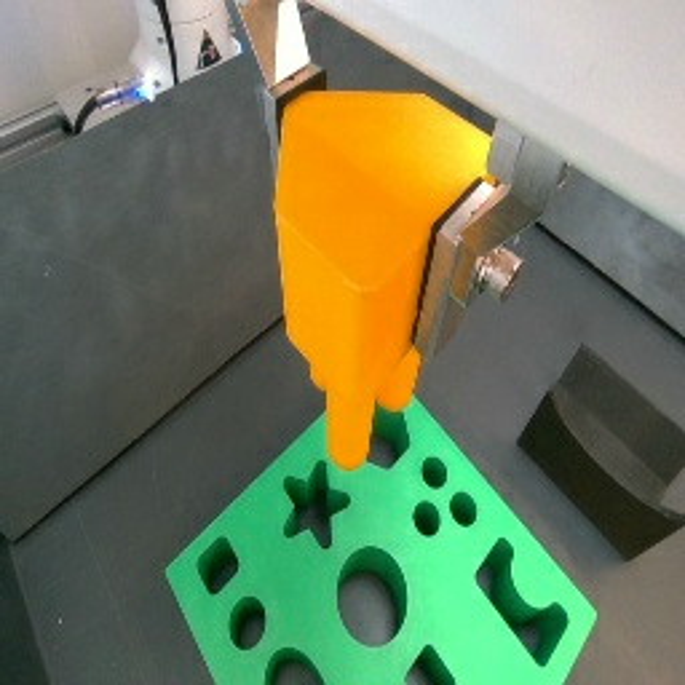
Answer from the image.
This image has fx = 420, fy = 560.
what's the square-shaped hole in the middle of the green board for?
the big hole in the middle of the green board is actually round, likely for a matching round piece.
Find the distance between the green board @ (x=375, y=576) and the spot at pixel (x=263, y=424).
Roughly 15.4 cm
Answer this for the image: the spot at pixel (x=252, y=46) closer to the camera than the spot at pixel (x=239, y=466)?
Yes
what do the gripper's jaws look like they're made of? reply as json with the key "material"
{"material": "metal"}
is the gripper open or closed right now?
closed around an orange piece
